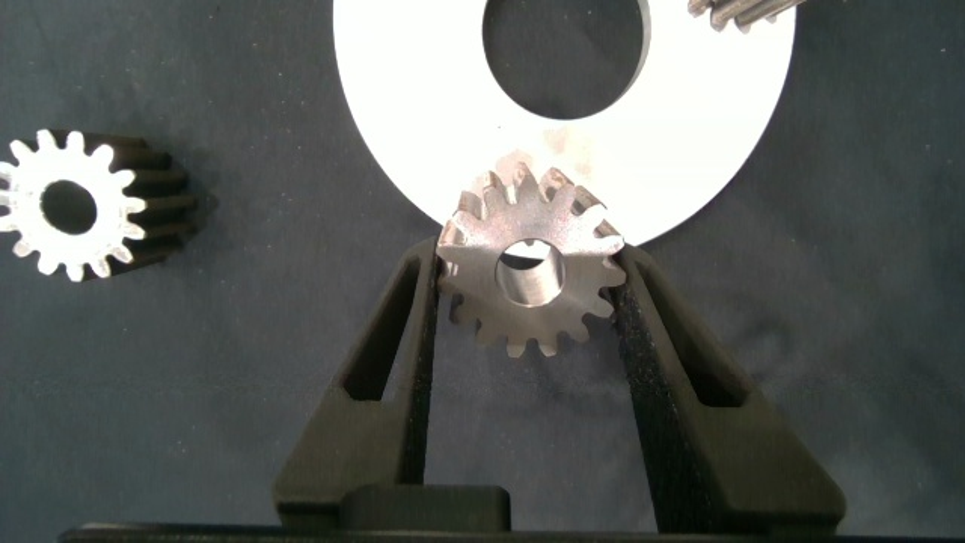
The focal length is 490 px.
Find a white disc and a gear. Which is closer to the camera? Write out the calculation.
White disc: at (655, 153), depth ≈ 15.6 cm
Gear: at (528, 296), depth ≈ 11.1 cm
Depths: 11.1 < 15.6
Closer: gear
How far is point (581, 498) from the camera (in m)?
0.188
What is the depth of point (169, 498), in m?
0.181
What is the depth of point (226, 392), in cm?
17.3
